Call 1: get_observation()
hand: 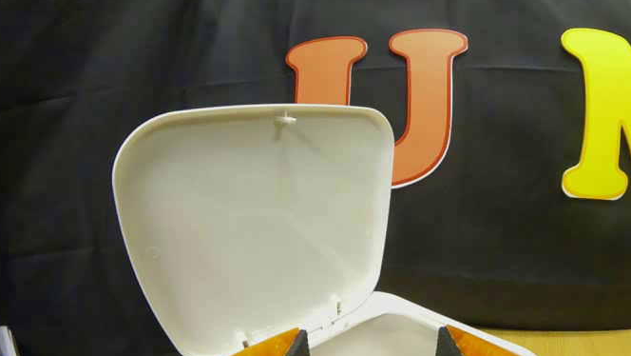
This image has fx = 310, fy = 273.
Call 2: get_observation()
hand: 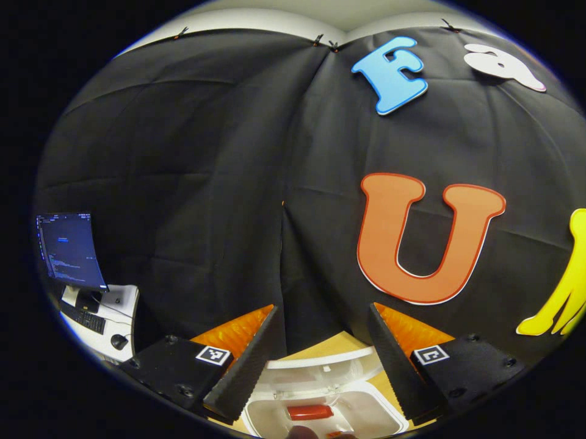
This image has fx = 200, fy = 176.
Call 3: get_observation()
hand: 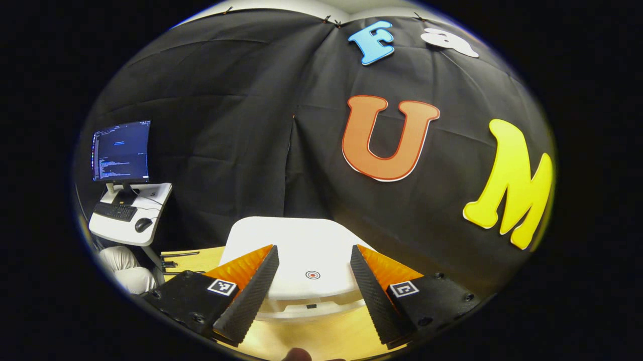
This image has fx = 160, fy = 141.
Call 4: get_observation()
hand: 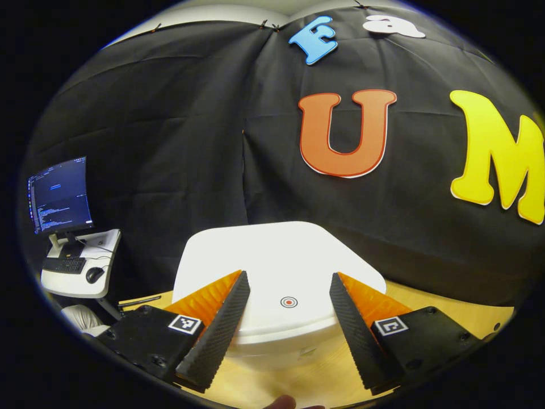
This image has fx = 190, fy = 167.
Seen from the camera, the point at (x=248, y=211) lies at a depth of 31.3 inches.
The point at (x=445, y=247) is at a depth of 10.3 inches.
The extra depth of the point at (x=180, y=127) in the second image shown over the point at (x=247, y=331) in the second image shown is 15.1 inches.
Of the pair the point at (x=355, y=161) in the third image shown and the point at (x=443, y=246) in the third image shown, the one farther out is the point at (x=355, y=161) in the third image shown.
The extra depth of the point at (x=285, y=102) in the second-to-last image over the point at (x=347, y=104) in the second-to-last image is 4.9 inches.
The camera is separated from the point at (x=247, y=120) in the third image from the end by 21.2 inches.
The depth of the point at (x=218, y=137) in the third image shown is 22.8 inches.
